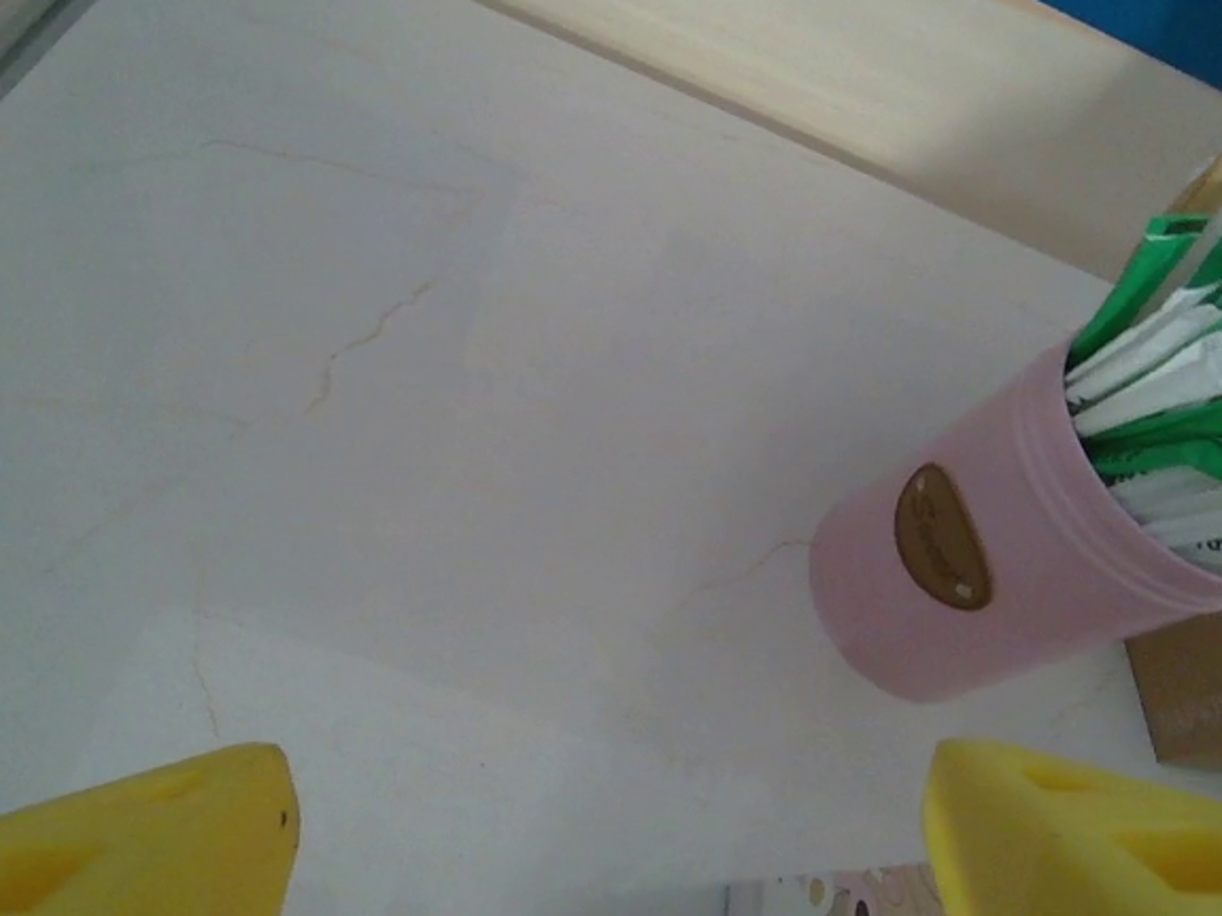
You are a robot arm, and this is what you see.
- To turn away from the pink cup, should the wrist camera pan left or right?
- left
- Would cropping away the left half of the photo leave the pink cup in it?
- yes
